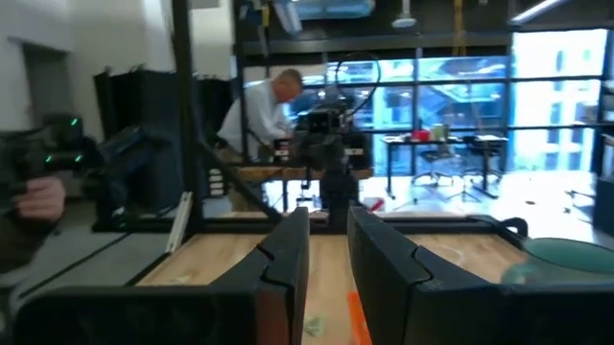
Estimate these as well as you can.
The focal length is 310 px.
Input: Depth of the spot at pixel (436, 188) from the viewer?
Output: 166.4in from the camera.
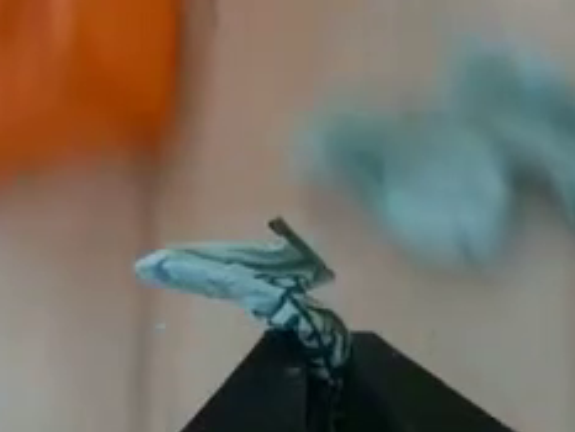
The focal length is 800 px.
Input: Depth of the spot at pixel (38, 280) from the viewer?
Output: 8.7in from the camera.
